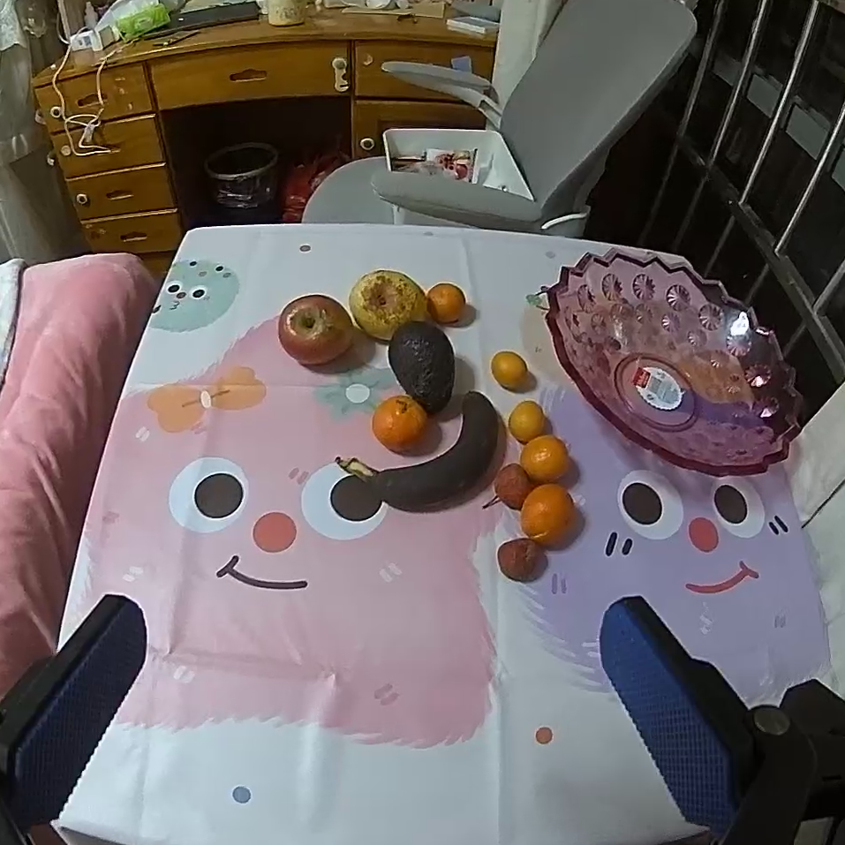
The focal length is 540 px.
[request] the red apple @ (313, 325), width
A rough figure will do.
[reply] 6 cm.
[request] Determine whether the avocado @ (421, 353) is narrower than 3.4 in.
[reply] Yep.
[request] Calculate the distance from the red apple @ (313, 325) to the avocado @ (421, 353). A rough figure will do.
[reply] 10 cm.
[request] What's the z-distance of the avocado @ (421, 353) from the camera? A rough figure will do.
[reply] 44 cm.
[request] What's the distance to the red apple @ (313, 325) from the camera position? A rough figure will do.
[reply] 47 cm.
